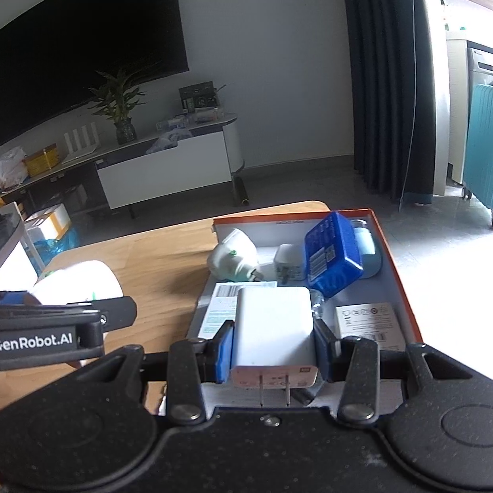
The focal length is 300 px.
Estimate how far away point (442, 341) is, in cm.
66.9
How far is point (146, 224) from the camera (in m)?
1.428
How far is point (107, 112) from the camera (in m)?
1.186
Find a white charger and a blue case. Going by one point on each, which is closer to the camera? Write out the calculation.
White charger: at (273, 345), depth ≈ 11.7 cm
Blue case: at (332, 254), depth ≈ 30.5 cm
Depths: 11.7 < 30.5
Answer: white charger
